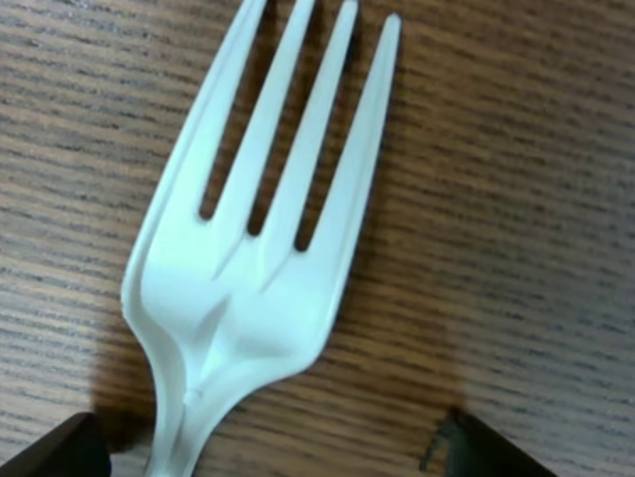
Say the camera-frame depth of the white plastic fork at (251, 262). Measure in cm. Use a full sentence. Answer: The depth of the white plastic fork at (251, 262) is 8 centimeters.
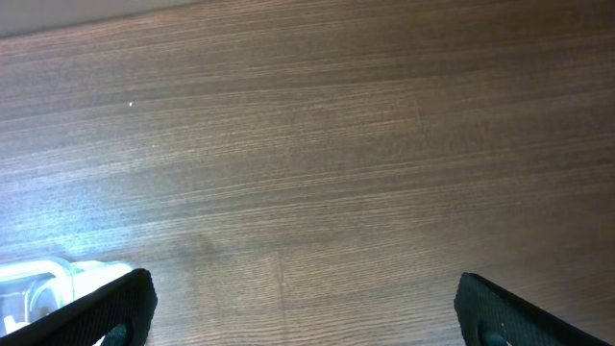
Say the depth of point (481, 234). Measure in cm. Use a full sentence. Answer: The depth of point (481, 234) is 31 centimeters.
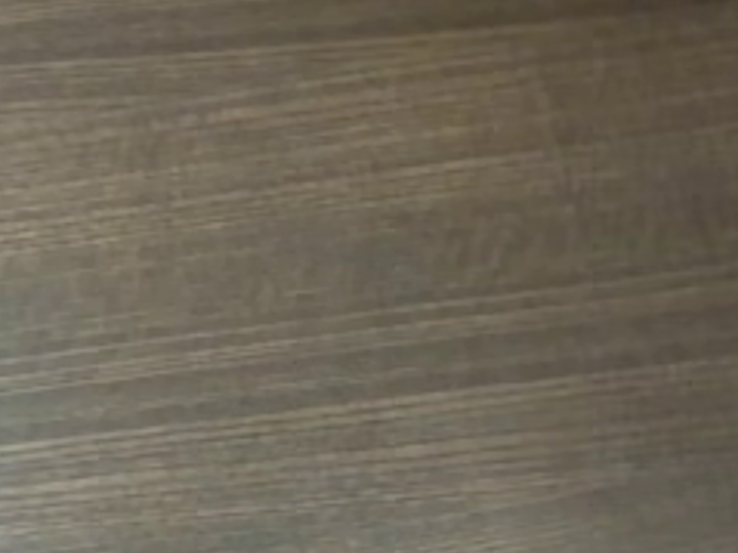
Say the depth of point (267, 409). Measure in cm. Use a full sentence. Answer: The depth of point (267, 409) is 31 centimeters.
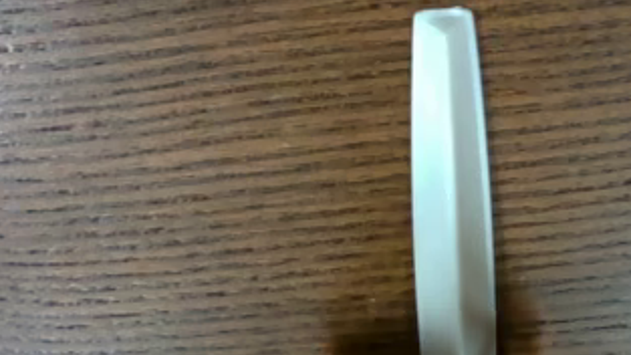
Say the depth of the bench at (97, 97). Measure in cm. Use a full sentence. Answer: The depth of the bench at (97, 97) is 9 centimeters.
